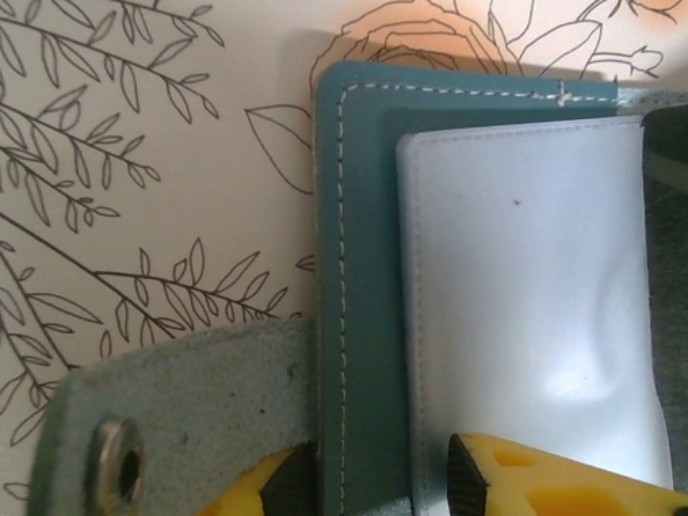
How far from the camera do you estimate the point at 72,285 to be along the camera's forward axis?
0.08 meters

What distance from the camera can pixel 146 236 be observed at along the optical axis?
0.260 ft

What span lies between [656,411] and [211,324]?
87 mm

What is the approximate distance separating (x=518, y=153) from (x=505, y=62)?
0.02 m

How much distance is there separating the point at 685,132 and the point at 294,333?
78 mm

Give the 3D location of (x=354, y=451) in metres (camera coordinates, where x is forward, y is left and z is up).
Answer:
(0.086, -0.002, -0.032)

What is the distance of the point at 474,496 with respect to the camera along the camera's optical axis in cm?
7.5

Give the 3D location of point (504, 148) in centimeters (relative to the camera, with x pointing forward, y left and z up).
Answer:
(8.6, -2.7, 1.8)

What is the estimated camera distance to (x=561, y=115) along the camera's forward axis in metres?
0.09

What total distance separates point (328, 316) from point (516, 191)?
38 millimetres

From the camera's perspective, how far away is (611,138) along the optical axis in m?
0.09

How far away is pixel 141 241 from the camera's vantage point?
7.9cm

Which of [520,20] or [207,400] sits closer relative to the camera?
[207,400]

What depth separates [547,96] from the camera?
0.09 meters

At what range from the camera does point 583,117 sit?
3.64 inches

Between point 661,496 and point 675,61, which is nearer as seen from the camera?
point 661,496

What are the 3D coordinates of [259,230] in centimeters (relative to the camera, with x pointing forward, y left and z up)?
(8.4, 1.3, 0.4)

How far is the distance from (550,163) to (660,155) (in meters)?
0.02

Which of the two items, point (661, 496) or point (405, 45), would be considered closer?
point (661, 496)

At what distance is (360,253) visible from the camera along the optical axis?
0.08 meters
